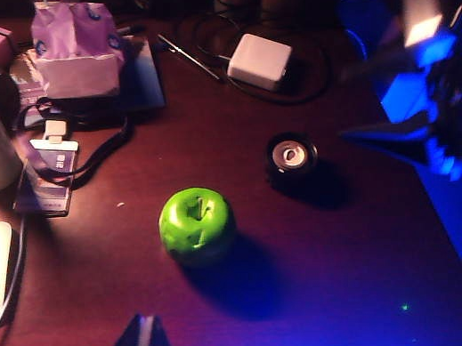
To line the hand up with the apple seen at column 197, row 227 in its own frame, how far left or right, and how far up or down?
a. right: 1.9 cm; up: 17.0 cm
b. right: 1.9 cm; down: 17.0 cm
b
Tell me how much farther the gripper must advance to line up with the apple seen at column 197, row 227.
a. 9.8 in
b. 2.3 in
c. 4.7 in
a
